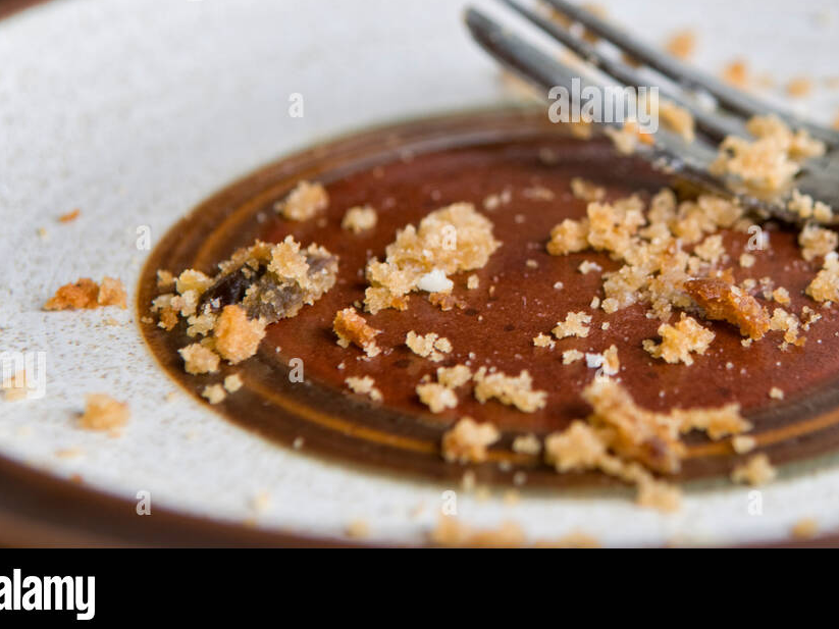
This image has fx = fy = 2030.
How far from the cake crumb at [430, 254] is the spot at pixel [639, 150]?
3.0 cm
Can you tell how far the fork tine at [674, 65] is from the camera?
21.2 cm
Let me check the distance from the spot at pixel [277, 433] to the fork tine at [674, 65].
6.4 cm
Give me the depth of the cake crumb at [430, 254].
18.6 cm
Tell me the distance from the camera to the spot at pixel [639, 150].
20.6 cm
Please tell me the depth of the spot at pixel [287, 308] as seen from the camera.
18.1 cm
